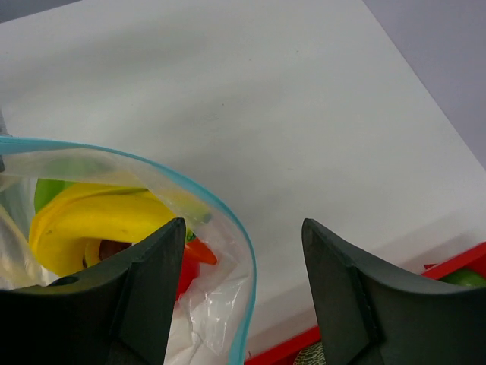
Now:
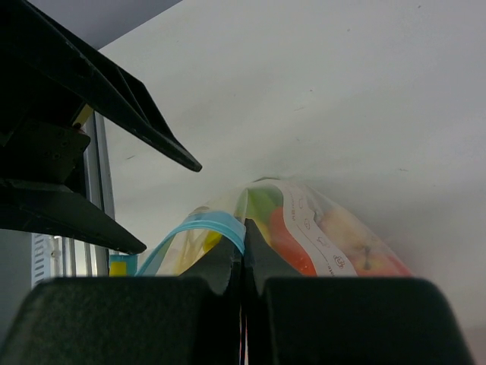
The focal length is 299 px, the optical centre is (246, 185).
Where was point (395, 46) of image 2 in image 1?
[283, 77]
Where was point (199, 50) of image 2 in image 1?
[115, 53]
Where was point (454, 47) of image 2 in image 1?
[319, 85]
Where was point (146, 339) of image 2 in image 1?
on the gripper
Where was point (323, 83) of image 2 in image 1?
[232, 99]
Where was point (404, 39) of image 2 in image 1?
[289, 73]
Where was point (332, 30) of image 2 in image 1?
[237, 56]
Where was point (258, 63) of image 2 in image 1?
[176, 75]
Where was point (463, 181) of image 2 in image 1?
[326, 177]
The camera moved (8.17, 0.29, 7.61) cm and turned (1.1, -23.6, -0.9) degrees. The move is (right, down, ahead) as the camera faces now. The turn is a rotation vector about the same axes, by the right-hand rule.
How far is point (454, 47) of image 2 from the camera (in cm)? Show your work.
Match in image 1: (319, 85)
Lens distortion: small
Without the rotation = (319, 85) rotated by (-1.1, 23.6, 0.9) degrees = (475, 73)
Shift in y = 73 - 47 = 26 px
Pixels from centre = 73 - 185 = -112 px
Depth = (focal length * move down - pixels from centre * move ahead) / shift = (299 * 0.29 - (-112) * 7.61) / 26 = (86.71 - (-852.32)) / 26 = 939.03 / 26 = 36.1 cm
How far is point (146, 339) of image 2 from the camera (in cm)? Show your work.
Match in image 1: it moves with the camera, so can't triangulate
Depth ≈ 3.0 cm
